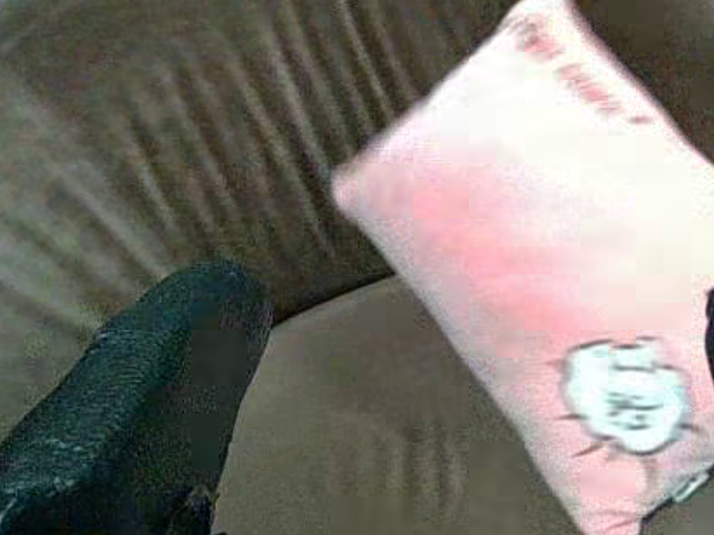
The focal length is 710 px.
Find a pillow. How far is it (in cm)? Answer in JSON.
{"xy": [586, 230], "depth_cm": 52.1}
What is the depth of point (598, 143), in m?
0.542
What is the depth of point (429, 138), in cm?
57.7
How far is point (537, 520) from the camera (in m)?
0.506
